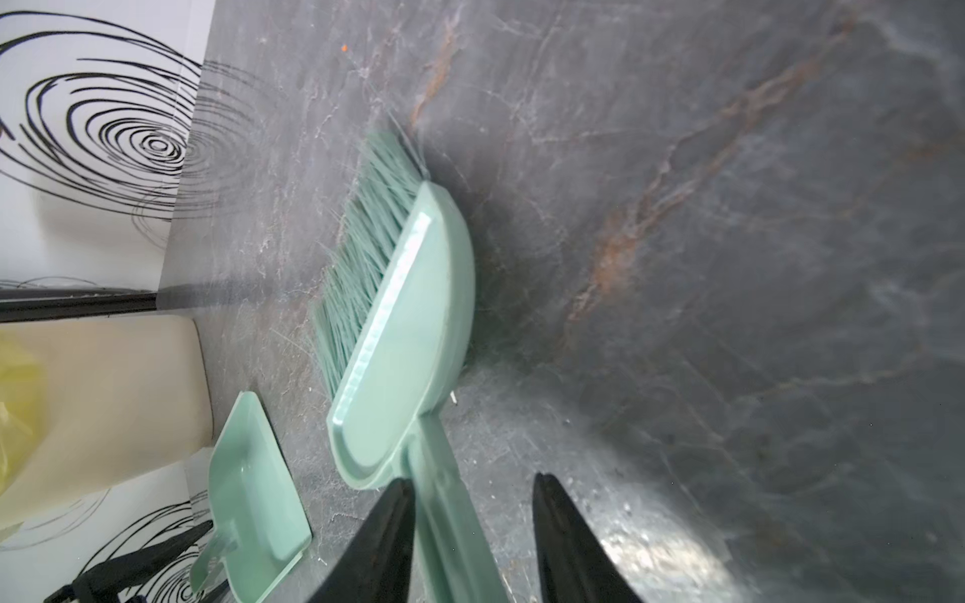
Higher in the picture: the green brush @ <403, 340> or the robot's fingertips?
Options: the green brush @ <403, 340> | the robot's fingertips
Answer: the green brush @ <403, 340>
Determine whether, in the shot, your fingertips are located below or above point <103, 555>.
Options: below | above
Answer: above
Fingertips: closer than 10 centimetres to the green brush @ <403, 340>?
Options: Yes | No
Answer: Yes
